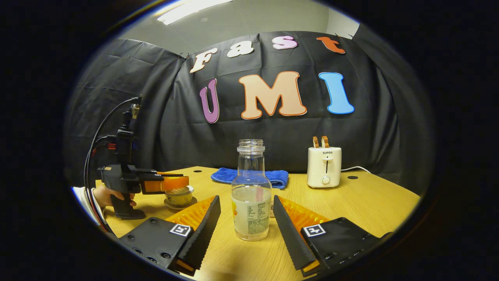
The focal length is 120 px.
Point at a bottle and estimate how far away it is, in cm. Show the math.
Location: (251, 195)
Endpoints: (231, 190), (271, 190)
Apparent size = 271 - 231 = 40 px
True size ~ 5.1 cm
Distance from the camera = focal length * true size / apparent size = 120 * 5.1 / 40 = 15.3 cm
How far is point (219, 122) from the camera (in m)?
0.783
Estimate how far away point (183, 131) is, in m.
0.944
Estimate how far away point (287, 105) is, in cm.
59.3
